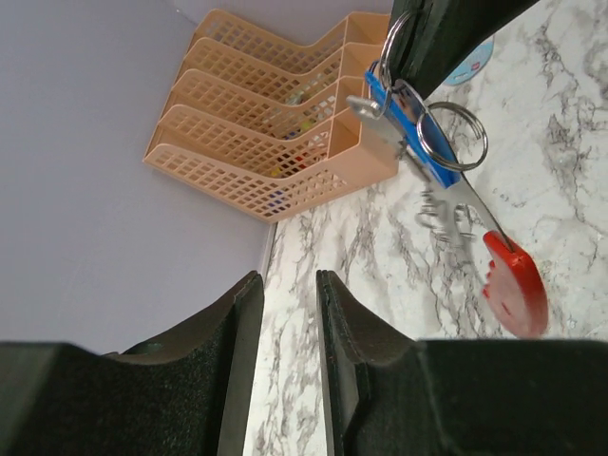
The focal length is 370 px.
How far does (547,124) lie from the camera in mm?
407

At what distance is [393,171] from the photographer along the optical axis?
0.551 metres

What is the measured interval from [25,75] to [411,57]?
643 mm

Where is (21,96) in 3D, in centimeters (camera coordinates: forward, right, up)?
(53.2, -41.4, 19.7)

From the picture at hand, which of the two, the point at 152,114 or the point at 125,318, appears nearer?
the point at 125,318

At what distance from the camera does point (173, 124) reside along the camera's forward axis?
2.126 ft

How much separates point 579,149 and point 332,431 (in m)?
0.411

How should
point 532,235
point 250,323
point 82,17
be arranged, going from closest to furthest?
point 250,323
point 532,235
point 82,17

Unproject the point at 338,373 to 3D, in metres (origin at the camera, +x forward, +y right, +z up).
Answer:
(0.072, 0.006, -0.027)

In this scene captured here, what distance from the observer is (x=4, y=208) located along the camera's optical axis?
0.494 metres

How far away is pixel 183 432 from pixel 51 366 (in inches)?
1.44

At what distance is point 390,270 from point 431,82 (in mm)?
393

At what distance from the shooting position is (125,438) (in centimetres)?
4.5

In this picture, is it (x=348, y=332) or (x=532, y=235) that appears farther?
(x=532, y=235)

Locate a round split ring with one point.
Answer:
(451, 136)

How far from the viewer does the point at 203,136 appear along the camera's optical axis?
2.180ft

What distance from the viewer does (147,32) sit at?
687 millimetres

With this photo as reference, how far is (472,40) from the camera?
118 mm

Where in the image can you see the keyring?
(514, 285)
